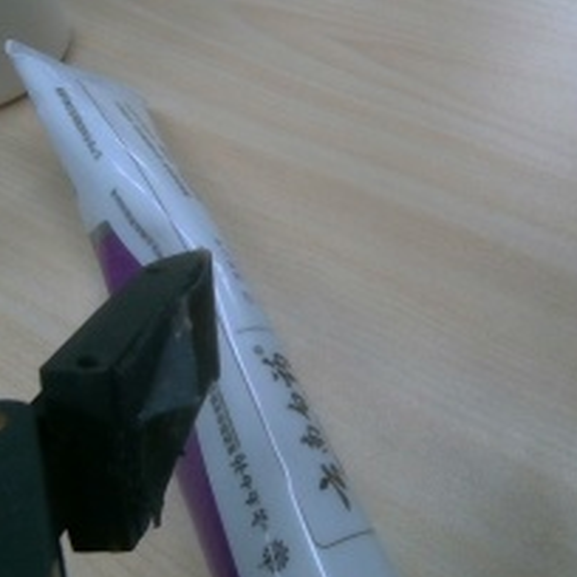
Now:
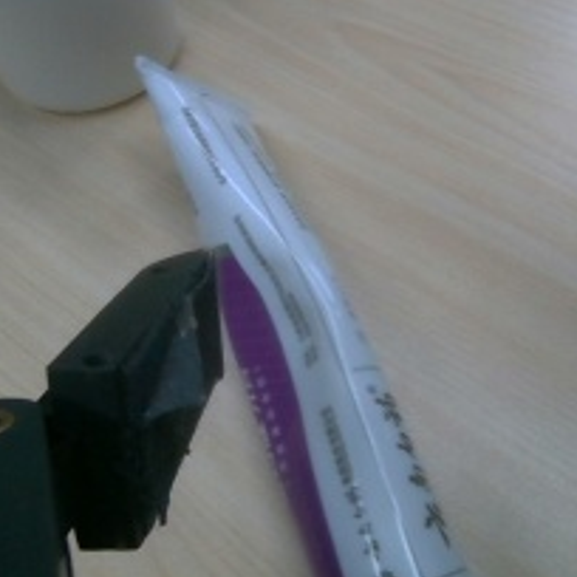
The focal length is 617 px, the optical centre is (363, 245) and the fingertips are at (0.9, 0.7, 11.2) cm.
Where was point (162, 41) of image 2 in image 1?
[45, 30]
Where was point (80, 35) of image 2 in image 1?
out of view
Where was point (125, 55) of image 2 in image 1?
out of view
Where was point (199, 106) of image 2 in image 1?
[76, 85]
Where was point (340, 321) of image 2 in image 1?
[226, 286]
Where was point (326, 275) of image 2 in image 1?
[210, 240]
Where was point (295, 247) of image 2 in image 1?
[177, 216]
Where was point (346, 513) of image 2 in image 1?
[232, 484]
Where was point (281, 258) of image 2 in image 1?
[162, 229]
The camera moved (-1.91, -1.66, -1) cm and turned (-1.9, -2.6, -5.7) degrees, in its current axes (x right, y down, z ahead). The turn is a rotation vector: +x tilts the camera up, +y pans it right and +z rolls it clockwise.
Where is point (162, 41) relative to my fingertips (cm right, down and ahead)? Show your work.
In image 1: (45, 30)
Lens distortion: small
With the camera's turn undone = (45, 30) rotated by (1.9, 2.6, 5.7) degrees = (99, -17)
Parallax in x = 99 - 162 = -63 px
Pixels from centre = 99 - 363 = -264 px
Depth = (focal length · move right - pixels from centre · move ahead) / parallax = (617 · (-1.91) - (-264) · (-1)) / (-63) = (-1178.47 - 264) / (-63) = -1442.47 / (-63) = 22.9 cm
Right of the camera = (x - centre x) · depth / focal length = (162 - 363) · 22.9 / 617 = -7.5 cm
Down from the camera = (y - centre y) · depth / focal length = (41 - 245) · 22.9 / 617 = -7.6 cm
From the fingertips = (right, down, depth) - fingertips = (-7.5, -7.6, 22.9) - (0.9, 0.7, 11.2) = (-8.4, -8.3, 11.7) cm
Between the fingers? no
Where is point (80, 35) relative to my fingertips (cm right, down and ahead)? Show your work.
In image 1: out of view, so can't triangulate
Estimated depth ≈ 20.5 cm
Right of the camera = (x - centre x) · depth / focal length = (80 - 363) · 20.5 / 617 = -9.4 cm
Down from the camera = (y - centre y) · depth / focal length = (35 - 245) · 20.5 / 617 = -7.0 cm
From the fingertips = (right, down, depth) - fingertips = (-9.4, -7.0, 20.5) - (0.9, 0.7, 11.2) = (-10.3, -7.7, 9.3) cm
Between the fingers? no
